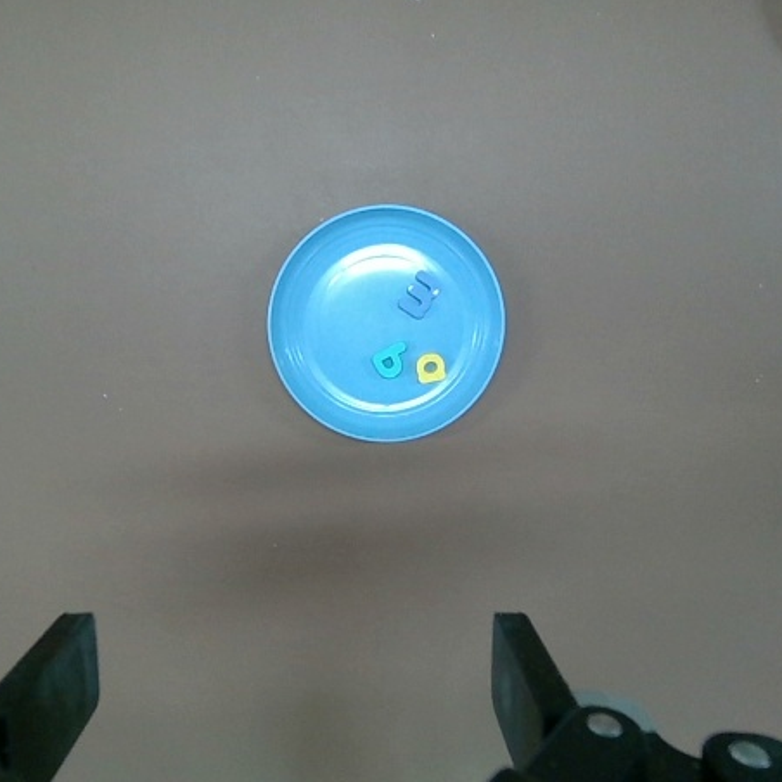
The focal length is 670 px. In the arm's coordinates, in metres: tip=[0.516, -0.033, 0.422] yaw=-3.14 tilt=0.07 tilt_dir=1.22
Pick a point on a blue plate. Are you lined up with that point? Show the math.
Blue plate: at (386, 307)
Going straight down, the gripper lands at: (339, 372)
Gap right in the picture ≈ 0.042 m
Gap up in the picture ≈ 0.056 m
Picture right, in the arm's axes = (cos(yaw), sin(yaw)) = (cos(-3.14), sin(-3.14)) = (-1.000, -0.002)
Picture up, in the arm's axes = (-sin(yaw), cos(yaw)) = (0.002, -1.000)
Move = gap right · picture right + gap up · picture up = 0.042 · (-1.000, -0.002) + 0.056 · (0.002, -1.000) = (-0.042, -0.056) m
Target = tip + move = (0.516, -0.033) + (-0.042, -0.056) = (0.474, -0.089) m
Length of the move = √((-0.042)² + (-0.056)²) = 0.070 m
Lined up (within 0.02 m)? 0.070 ≥ 0.02, so no
